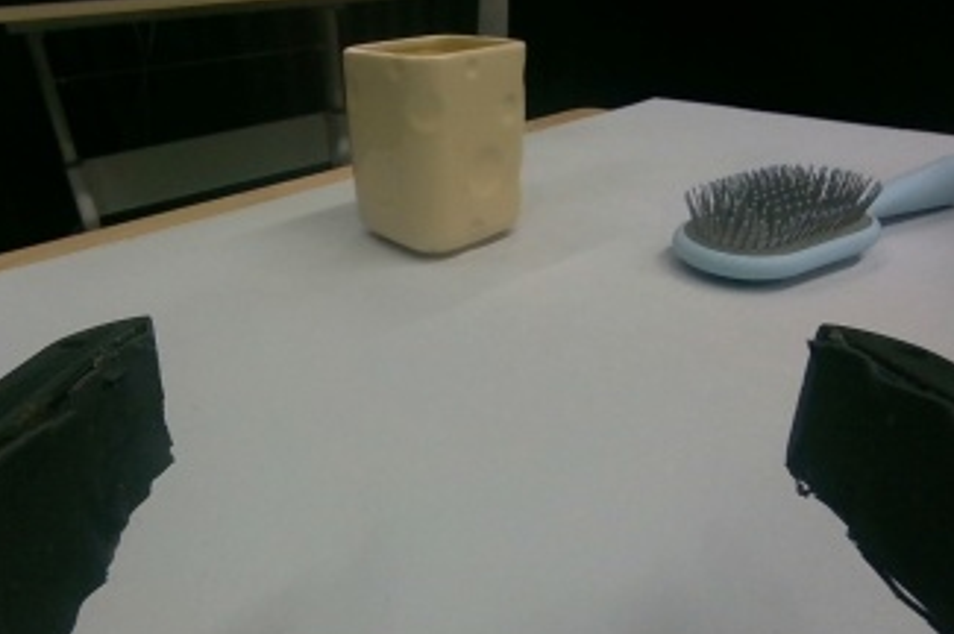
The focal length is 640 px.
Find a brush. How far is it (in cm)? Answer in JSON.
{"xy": [791, 221], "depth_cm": 32.7}
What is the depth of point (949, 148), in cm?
51.1
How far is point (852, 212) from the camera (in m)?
0.336
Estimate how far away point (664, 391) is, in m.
0.253
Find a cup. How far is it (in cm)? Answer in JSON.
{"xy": [435, 142], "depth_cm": 34.0}
